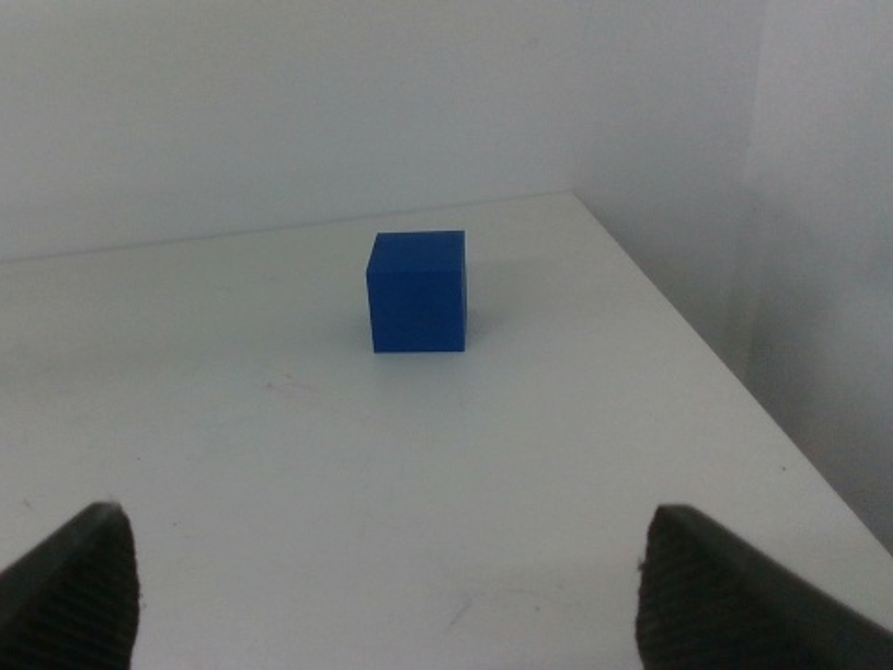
| the square-edged blue cube near (417,259) - width | 50mm |
